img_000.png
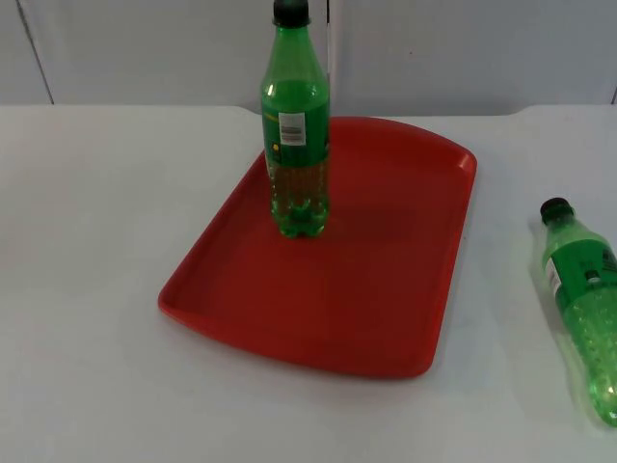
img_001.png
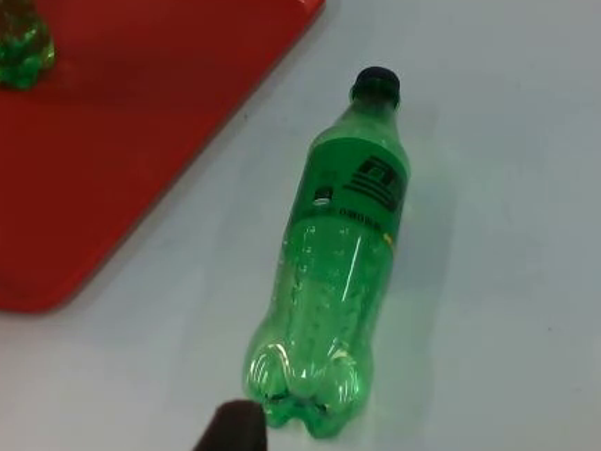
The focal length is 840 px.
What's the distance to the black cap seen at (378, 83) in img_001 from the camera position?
20.9 in

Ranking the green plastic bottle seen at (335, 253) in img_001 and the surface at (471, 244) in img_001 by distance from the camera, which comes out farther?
The surface at (471, 244) in img_001

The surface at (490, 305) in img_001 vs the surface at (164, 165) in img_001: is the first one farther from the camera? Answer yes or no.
No

